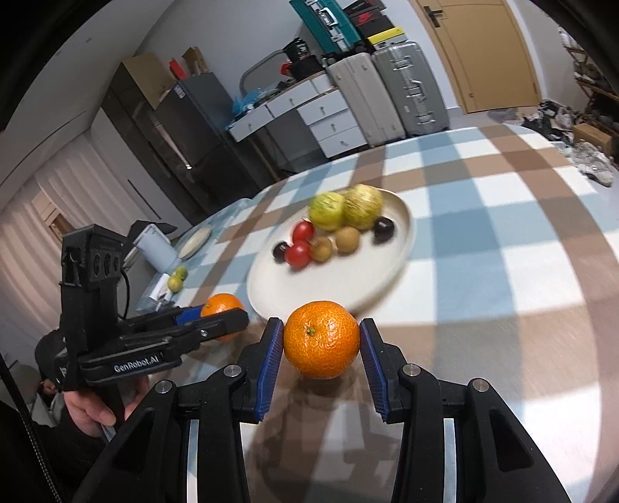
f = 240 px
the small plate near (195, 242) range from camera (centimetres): 102.4
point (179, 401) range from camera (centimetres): 6.4
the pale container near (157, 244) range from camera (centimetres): 107.6
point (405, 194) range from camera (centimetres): 32.1
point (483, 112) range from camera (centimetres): 152.2
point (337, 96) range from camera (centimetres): 150.4
